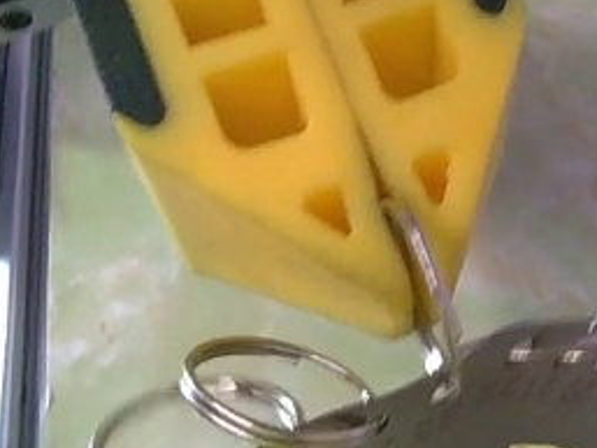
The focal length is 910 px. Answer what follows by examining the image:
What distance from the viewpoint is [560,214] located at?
30.8cm

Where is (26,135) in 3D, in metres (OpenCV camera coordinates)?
(-0.110, -0.037, 0.379)

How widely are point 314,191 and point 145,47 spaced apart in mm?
26

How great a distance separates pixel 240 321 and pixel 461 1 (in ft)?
0.691

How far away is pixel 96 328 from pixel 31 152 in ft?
0.315

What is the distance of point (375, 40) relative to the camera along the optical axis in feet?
0.354

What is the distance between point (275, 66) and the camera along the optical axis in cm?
10.6

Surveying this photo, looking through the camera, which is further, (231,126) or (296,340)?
(296,340)

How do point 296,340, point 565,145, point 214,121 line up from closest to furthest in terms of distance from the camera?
point 214,121 < point 296,340 < point 565,145

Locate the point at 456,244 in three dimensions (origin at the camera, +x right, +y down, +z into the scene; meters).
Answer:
(0.018, 0.002, 0.105)

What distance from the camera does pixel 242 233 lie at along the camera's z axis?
10.7 cm

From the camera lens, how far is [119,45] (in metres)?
0.105

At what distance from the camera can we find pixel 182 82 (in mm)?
104

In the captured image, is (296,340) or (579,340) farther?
(296,340)

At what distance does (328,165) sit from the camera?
0.104 metres

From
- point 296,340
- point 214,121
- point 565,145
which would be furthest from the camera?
point 565,145

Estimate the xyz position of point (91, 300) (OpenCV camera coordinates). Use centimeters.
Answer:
(-7.0, 2.5, 32.1)

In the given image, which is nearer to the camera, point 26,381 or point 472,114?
point 472,114

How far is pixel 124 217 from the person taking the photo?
1.123 ft

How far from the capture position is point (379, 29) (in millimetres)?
107

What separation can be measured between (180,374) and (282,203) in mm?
203

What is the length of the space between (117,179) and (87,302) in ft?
0.183
